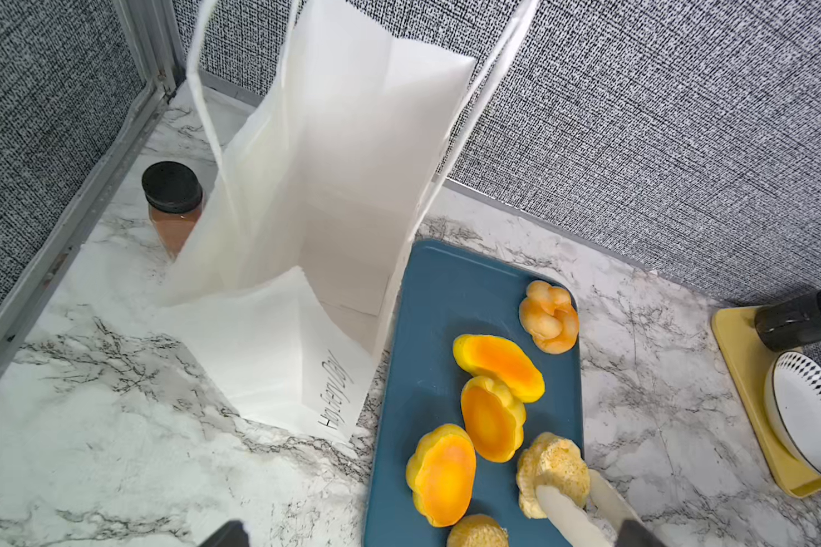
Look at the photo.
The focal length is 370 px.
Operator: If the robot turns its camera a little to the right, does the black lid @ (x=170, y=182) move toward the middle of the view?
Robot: no
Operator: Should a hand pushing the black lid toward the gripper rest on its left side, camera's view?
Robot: yes
